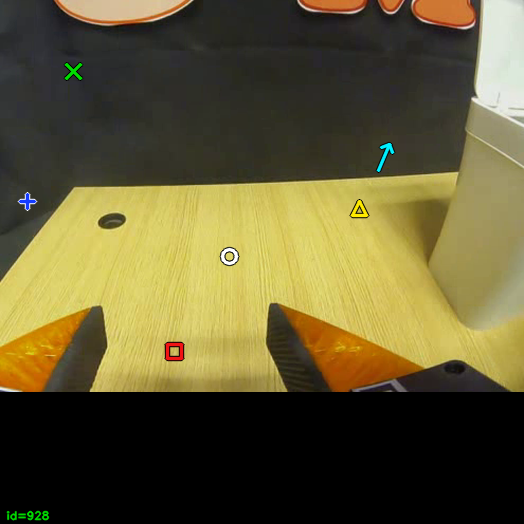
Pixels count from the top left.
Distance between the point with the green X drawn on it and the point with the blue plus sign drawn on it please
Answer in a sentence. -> From the point with the green X drawn on it to the point with the blue plus sign drawn on it it is 310 mm.
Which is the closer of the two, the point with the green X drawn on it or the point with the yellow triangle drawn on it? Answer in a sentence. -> Comparing the point with the green X drawn on it with the point with the yellow triangle drawn on it, the nearer to the camera is the point with the green X drawn on it.
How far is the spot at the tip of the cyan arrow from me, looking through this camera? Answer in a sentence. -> Relative to the camera, the spot at the tip of the cyan arrow sits at a depth of 636 mm.
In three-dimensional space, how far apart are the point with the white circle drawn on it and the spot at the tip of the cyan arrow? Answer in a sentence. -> The estimated distance from the spot at the tip of the cyan arrow to the point with the white circle drawn on it is 395 mm.
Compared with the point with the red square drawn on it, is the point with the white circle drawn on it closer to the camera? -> no
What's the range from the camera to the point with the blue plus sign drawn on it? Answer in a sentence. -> The photo places the point with the blue plus sign drawn on it at a depth of 553 mm.
